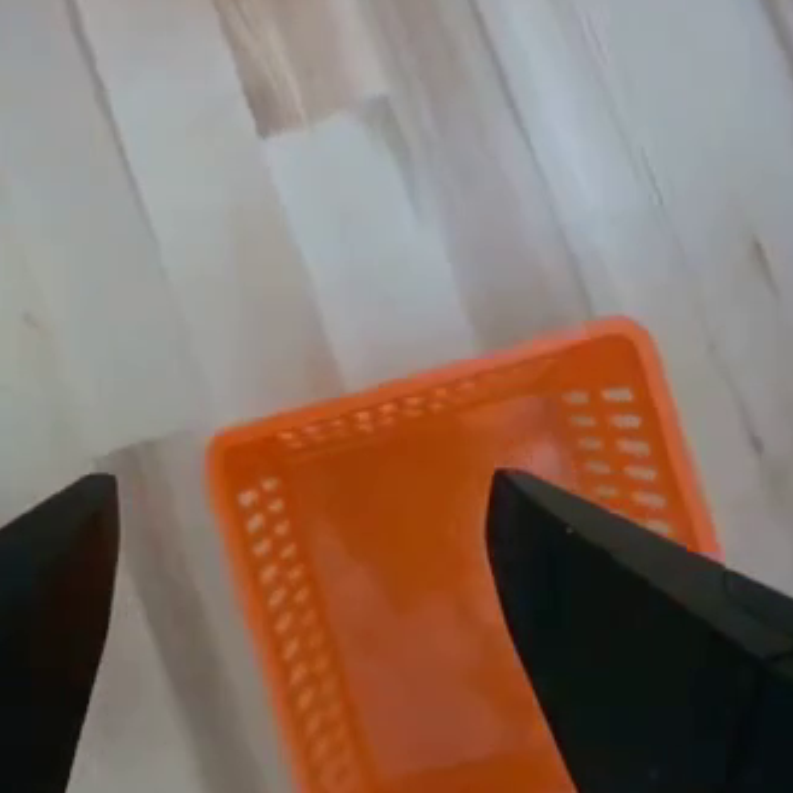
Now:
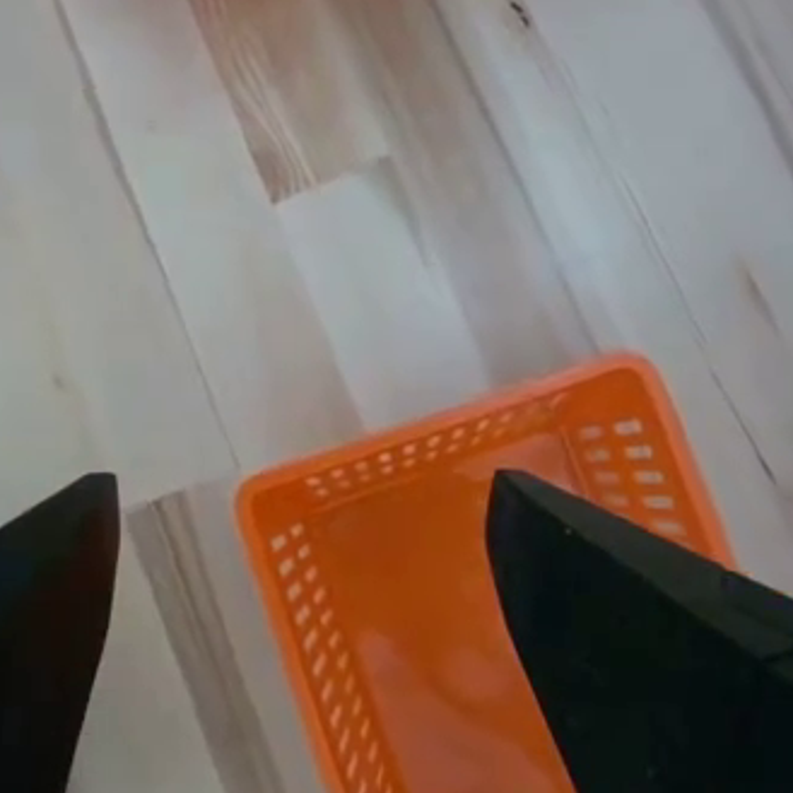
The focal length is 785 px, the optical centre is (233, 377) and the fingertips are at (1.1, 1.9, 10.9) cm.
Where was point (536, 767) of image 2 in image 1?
[504, 722]
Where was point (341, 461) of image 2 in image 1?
[317, 418]
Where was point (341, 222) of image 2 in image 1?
[332, 164]
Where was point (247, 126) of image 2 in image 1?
[239, 56]
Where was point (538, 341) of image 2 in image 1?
[530, 298]
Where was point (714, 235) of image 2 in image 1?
[722, 195]
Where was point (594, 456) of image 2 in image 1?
[579, 422]
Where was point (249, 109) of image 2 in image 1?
[241, 37]
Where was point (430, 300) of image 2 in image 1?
[419, 249]
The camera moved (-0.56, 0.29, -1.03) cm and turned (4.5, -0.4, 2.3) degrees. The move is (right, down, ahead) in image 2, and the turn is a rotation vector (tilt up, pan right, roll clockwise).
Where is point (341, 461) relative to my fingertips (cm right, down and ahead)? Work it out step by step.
Match in image 1: (317, 418)
Lens distortion: small
With the camera's turn undone = (317, 418) rotated by (-4.5, 0.4, -2.3) degrees = (326, 477)
Shift in y = 477 - 461 = 16 px
Pixels from centre = 477 - 377 = 100 px
Depth = (focal length · move down - pixels from centre · move ahead) / shift = (785 · 0.29 - 100 · (-1.03)) / 16 = (227.65 - (-103)) / 16 = 330.65 / 16 = 20.7 cm
Right of the camera = (x - centre x) · depth / focal length = (341 - 233) · 20.7 / 785 = 2.8 cm
Down from the camera = (y - centre y) · depth / focal length = (461 - 377) · 20.7 / 785 = 2.2 cm
Offset = (right, down, depth) - fingertips = (2.8, 2.2, 20.7) - (1.1, 1.9, 10.9) = (1.7, 0.3, 9.8) cm
Between the fingers? no
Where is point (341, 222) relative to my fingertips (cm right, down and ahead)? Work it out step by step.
Match in image 1: (332, 164)
Lens distortion: small
With the camera's turn undone = (332, 164) rotated by (-4.5, 0.4, -2.3) degrees = (328, 225)
Shift in x = 328 - 341 = -13 px
Pixels from centre = 328 - 233 = 95 px
Depth = (focal length · move right - pixels from centre · move ahead) / shift = (785 · (-0.56) - 95 · (-1.03)) / (-13) = (-439.6 - (-97.85)) / (-13) = -341.75 / (-13) = 26.3 cm
Right of the camera = (x - centre x) · depth / focal length = (341 - 233) · 26.3 / 785 = 3.6 cm
Down from the camera = (y - centre y) · depth / focal length = (222 - 377) · 26.3 / 785 = -5.2 cm
Offset = (right, down, depth) - fingertips = (3.6, -5.2, 26.3) - (1.1, 1.9, 10.9) = (2.5, -7.1, 15.4) cm
Between the fingers? no
